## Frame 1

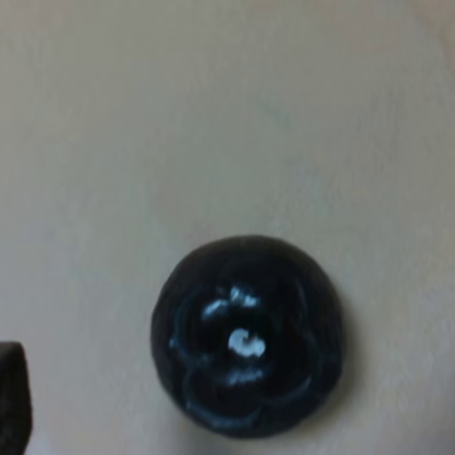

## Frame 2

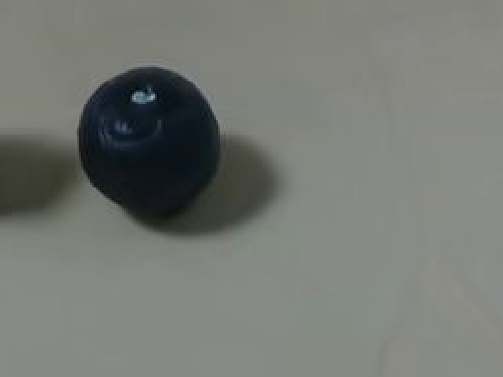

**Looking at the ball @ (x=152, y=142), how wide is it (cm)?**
6.0

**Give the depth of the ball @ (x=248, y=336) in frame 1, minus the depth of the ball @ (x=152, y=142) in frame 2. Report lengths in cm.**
-31.4

